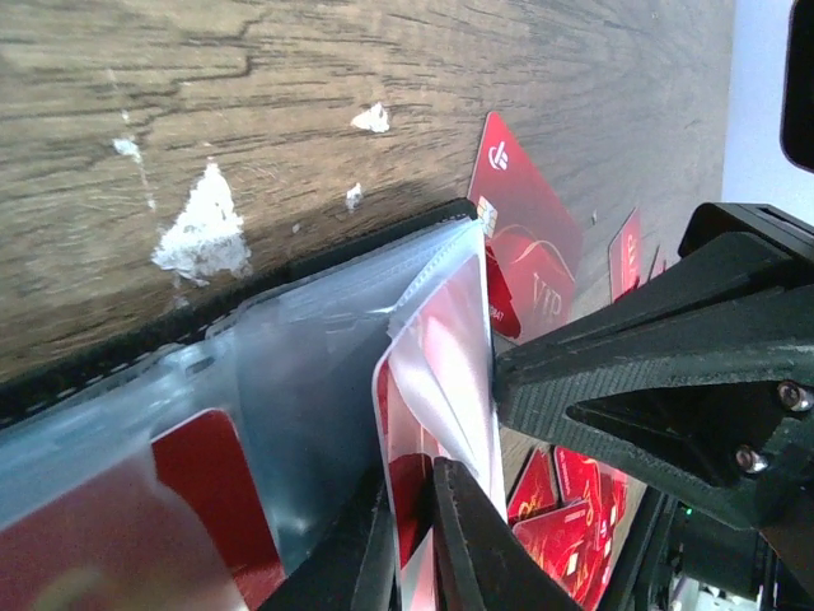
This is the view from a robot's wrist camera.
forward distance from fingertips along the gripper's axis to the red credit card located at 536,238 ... 3 inches
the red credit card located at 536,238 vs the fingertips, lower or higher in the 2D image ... higher
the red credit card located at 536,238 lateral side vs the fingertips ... right
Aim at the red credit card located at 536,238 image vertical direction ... up
